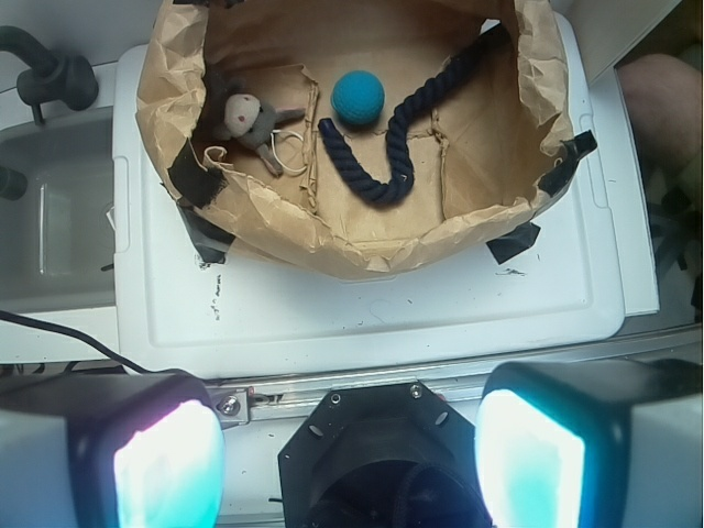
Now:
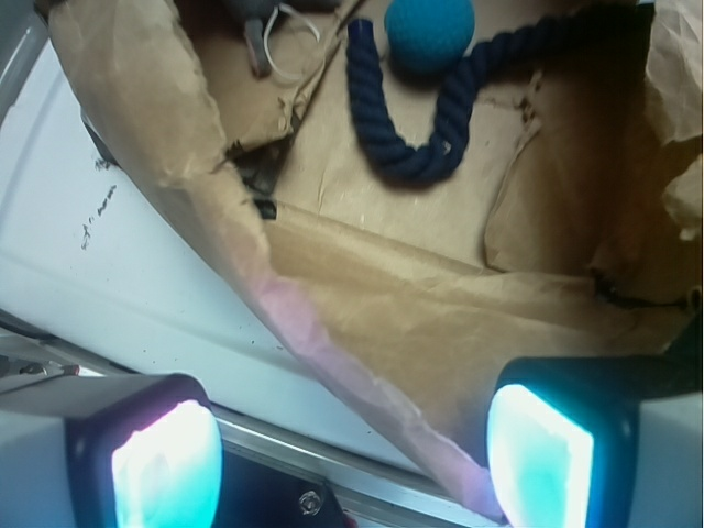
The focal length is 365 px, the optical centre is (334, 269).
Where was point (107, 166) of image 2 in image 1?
[208, 265]
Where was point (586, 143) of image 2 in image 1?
[477, 139]
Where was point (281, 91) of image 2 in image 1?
[296, 180]
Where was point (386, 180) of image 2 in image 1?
[377, 207]
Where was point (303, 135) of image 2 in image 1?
[319, 200]
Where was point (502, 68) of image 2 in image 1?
[414, 116]
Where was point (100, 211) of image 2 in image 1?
[217, 293]
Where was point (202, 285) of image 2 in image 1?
[302, 308]
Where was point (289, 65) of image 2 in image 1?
[292, 162]
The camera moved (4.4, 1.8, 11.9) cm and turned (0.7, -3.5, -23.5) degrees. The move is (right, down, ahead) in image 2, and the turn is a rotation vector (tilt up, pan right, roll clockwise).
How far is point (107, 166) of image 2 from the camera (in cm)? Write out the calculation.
In image 1: (208, 265)
Lens distortion: too large to triangulate
Depth by eye ≈ 18.7 cm
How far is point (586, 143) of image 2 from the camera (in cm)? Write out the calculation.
In image 1: (477, 139)
Lens distortion: too large to triangulate
Depth by eye ≈ 17.1 cm
